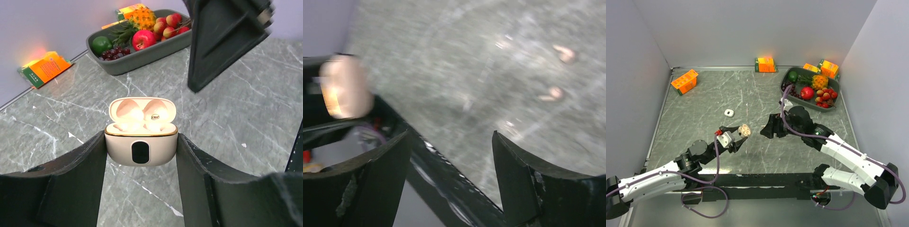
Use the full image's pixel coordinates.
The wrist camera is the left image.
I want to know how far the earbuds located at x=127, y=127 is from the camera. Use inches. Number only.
5.3
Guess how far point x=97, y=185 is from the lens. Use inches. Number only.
4.5
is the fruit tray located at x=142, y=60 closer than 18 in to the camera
no
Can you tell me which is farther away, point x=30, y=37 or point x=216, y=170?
point x=30, y=37
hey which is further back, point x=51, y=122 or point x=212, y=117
point x=51, y=122
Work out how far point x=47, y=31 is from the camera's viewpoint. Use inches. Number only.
24.7
